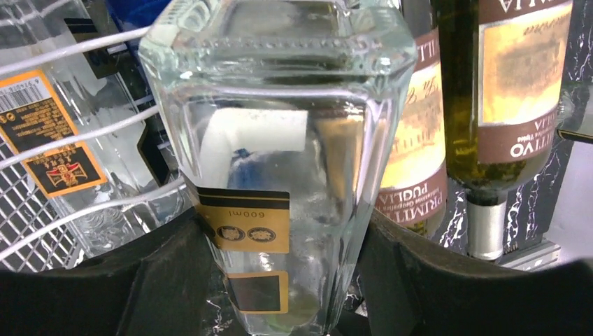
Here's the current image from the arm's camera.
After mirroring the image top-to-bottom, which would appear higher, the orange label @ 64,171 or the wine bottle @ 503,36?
the orange label
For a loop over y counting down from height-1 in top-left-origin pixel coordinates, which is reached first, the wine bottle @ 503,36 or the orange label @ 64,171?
the orange label
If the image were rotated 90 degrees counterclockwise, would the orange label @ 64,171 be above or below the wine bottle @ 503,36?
below
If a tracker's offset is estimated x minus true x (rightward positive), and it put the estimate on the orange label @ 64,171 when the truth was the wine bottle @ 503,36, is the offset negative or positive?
negative
